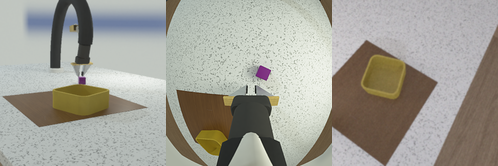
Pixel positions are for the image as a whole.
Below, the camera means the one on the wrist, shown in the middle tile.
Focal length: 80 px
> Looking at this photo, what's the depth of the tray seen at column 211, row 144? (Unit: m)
0.266 m.
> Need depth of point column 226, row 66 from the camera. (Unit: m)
0.207 m.
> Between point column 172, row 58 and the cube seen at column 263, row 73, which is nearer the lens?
The cube seen at column 263, row 73.
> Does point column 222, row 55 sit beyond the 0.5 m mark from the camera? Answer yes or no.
No.
